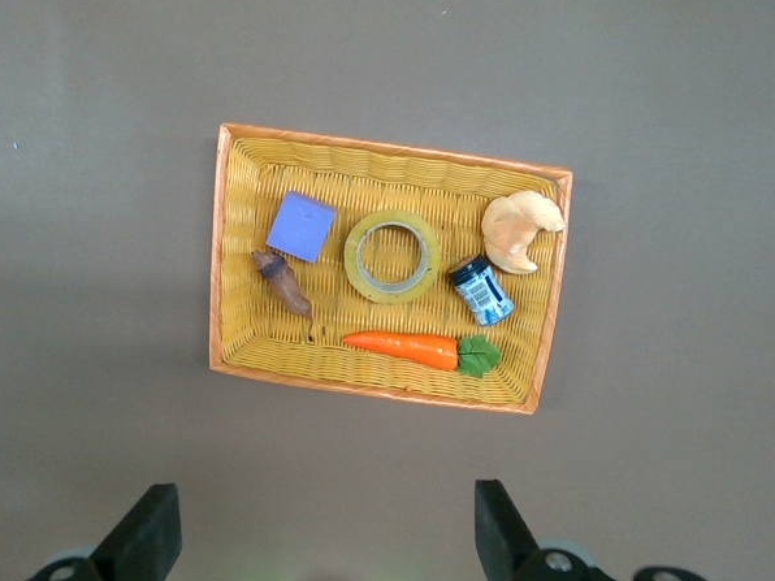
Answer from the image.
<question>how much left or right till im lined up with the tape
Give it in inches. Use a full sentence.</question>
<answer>I need to move sideways to line up with the tape, and the move is 3.2 inches right.</answer>
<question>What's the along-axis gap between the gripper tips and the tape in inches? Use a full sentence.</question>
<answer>The remaining forward travel before the fingers are even with the tape is 17.0 inches.</answer>
